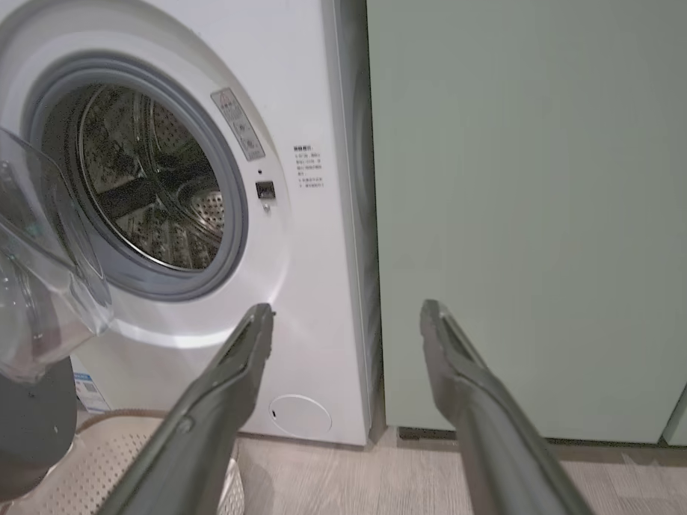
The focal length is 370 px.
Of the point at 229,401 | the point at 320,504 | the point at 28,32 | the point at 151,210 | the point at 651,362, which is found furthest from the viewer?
the point at 151,210

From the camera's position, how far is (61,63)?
0.428 m

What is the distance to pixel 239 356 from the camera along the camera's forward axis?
8.2 cm

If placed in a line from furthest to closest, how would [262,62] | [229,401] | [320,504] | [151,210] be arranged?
[151,210], [320,504], [262,62], [229,401]

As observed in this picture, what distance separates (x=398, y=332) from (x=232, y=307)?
0.840 ft

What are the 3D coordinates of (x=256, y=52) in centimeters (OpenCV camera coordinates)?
(-8.9, -20.9, 36.9)

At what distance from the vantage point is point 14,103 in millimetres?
463

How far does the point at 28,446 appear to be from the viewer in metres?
0.340

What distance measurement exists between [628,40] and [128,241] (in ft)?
2.449

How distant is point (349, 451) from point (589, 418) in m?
0.397

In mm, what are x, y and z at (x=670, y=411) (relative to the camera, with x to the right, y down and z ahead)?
(471, 222, 506)

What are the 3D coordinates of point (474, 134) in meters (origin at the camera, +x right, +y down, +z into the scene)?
(0.136, -0.126, 0.377)

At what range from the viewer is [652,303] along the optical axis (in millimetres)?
433

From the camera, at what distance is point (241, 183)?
0.466 metres

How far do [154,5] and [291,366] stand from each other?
495 millimetres

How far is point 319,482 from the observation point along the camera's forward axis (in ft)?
2.030

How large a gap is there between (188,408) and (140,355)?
0.668 metres

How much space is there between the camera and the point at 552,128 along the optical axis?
36.3 centimetres

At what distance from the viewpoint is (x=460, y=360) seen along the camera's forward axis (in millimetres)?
78

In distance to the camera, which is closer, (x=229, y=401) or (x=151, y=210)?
(x=229, y=401)

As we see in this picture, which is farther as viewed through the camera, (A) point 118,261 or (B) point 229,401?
(A) point 118,261

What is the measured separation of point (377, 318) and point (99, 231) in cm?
49.0

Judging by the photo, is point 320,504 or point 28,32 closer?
point 28,32
